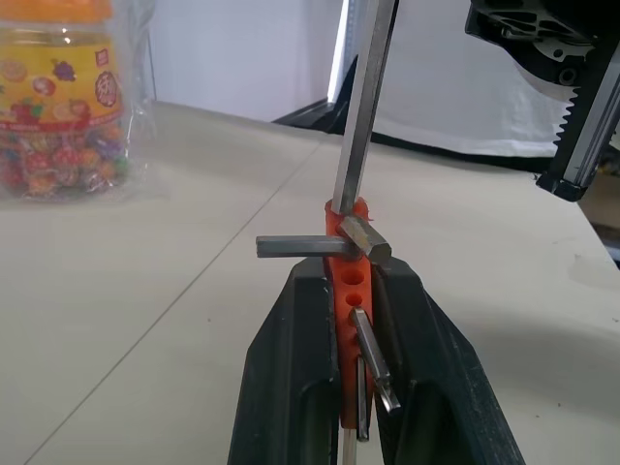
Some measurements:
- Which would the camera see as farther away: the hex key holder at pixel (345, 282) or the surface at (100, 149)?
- The surface at (100, 149) is farther.
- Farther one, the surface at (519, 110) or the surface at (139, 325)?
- That's the surface at (519, 110).
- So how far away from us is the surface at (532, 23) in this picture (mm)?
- The depth is 120 mm.
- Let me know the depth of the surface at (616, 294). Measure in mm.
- Approximately 357 mm.
